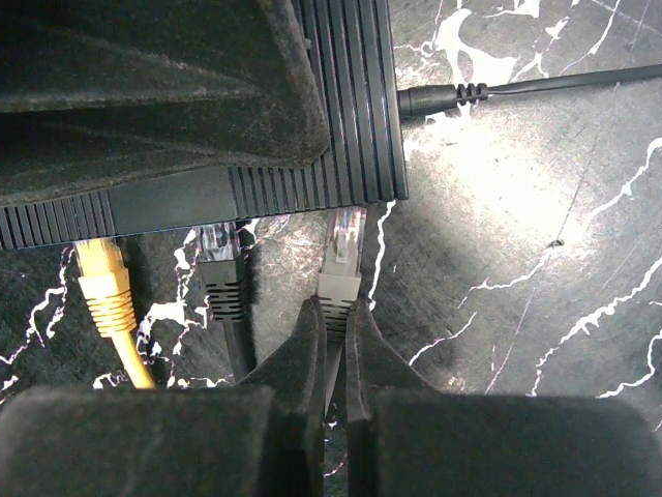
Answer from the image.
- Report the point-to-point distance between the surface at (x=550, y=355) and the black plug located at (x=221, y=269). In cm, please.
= 11.6
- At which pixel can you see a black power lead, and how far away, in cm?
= (x=443, y=98), 12.9cm
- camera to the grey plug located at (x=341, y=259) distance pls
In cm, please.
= 13.8
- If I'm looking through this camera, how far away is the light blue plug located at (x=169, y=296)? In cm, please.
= light blue plug not found
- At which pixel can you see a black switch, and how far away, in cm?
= (x=350, y=104), 12.1cm
